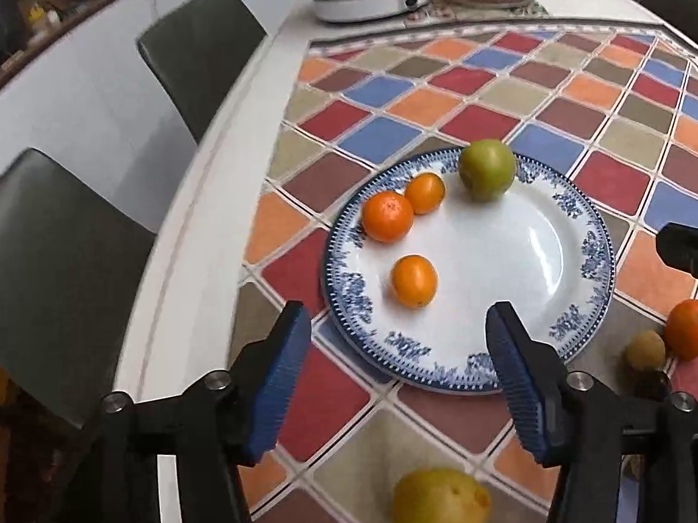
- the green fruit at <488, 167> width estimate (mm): 47
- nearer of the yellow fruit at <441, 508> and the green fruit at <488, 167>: yellow fruit
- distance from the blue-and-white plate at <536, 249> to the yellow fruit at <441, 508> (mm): 193
